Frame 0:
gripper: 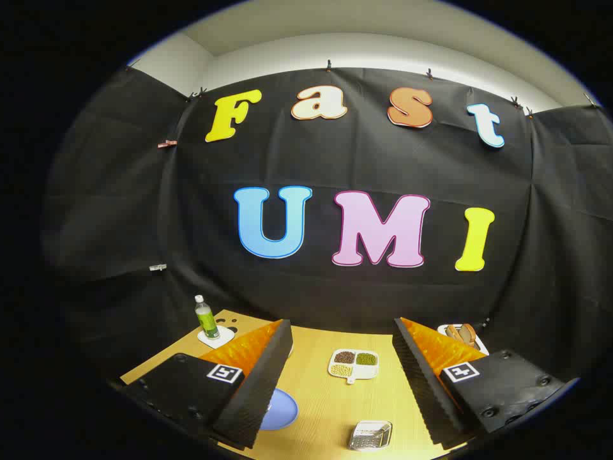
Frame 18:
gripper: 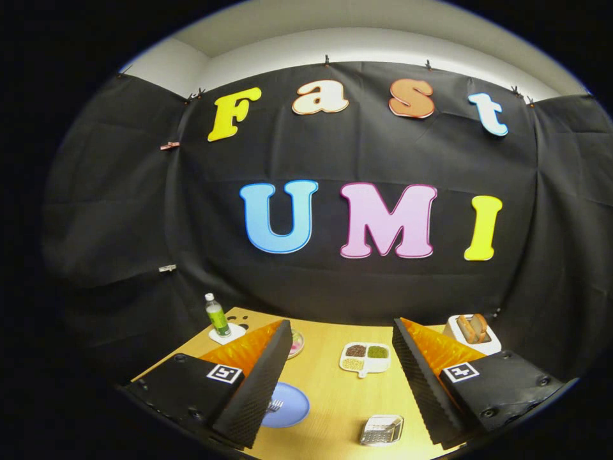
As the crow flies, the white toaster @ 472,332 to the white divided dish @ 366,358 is 13.7 inches.
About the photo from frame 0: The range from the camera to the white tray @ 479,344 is 12.5 inches.
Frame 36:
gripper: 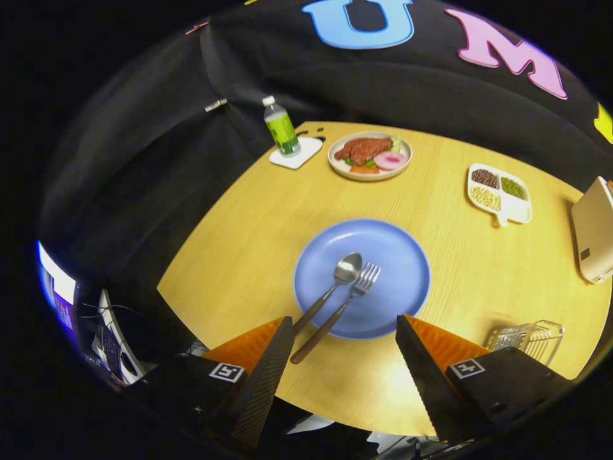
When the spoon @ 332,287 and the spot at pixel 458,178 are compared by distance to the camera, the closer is the spoon @ 332,287.
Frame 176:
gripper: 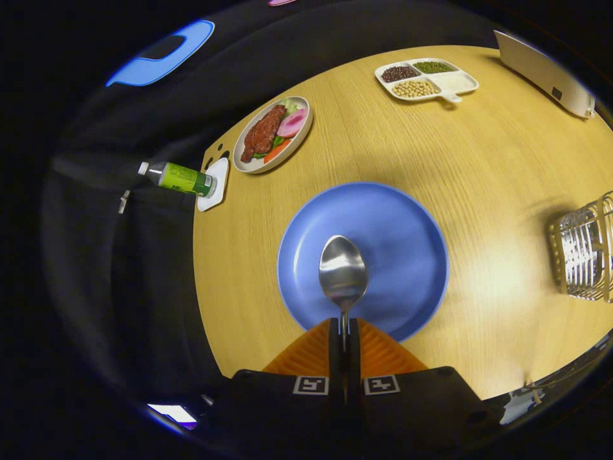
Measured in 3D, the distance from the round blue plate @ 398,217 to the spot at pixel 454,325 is 5.7 inches.
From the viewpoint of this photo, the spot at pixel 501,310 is 4.7 inches away.
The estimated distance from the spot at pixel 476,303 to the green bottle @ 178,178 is 23.0 inches.
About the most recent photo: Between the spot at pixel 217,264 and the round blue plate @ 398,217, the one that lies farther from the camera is the spot at pixel 217,264.
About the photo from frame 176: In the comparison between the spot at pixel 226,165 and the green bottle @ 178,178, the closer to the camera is the green bottle @ 178,178.
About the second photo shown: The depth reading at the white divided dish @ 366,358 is 20.9 inches.
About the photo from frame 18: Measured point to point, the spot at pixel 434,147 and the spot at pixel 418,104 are 8.6 inches apart.
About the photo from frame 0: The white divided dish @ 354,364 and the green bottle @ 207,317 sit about 21.6 inches from each other.
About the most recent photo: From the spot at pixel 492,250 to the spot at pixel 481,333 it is 3.9 inches.
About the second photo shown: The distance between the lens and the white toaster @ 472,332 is 13.1 inches.
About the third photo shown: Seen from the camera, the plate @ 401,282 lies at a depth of 10.9 inches.
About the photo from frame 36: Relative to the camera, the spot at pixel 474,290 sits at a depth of 8.9 inches.
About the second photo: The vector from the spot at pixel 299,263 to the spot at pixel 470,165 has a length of 32.3 inches.
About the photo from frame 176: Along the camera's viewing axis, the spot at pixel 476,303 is 5.5 inches out.
